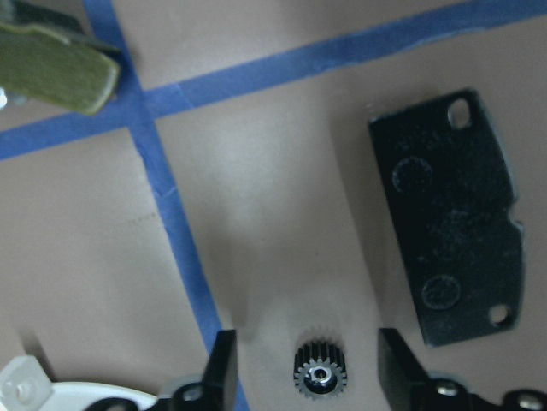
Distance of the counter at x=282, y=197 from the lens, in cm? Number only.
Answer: 14.9
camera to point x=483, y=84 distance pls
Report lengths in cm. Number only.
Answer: 13.2
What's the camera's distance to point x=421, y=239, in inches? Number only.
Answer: 5.4
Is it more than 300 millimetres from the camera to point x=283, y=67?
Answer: No
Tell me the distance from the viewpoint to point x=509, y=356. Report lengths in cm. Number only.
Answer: 16.2
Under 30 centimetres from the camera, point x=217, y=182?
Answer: Yes
